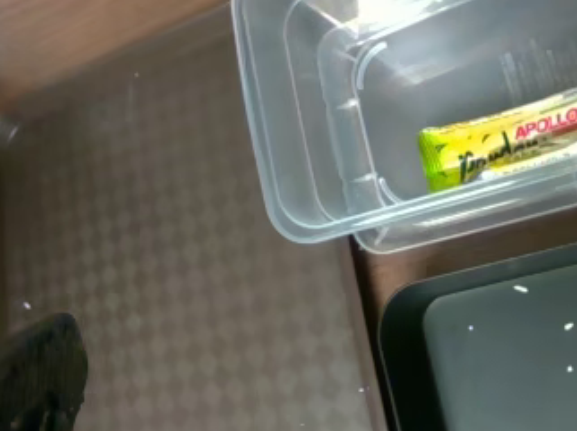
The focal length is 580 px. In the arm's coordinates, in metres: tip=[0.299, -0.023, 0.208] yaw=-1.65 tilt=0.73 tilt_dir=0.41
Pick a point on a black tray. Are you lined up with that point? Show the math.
Black tray: at (495, 415)
Spot straight below the gripper: (534, 303)
Gap right in the image ≈ -0.021 m
Gap up in the image ≈ -0.055 m
Image right, in the arm's axes = (cos(yaw), sin(yaw)) = (cos(-1.65), sin(-1.65)) = (-0.079, -0.997)
Image up, in the arm's axes = (-sin(yaw), cos(yaw)) = (0.997, -0.079)
Move = gap right × image right + gap up × image up = -0.021 × (-0.079, -0.997) + (-0.055) × (0.997, -0.079) = (-0.053, 0.025) m
Goal = tip + move = (0.299, -0.023) + (-0.053, 0.025) = (0.246, 0.002) m
Length of the move = √((-0.053)² + 0.025²) = 0.059 m
Lined up (within 0.02 m)? 0.059 ≥ 0.02, so no
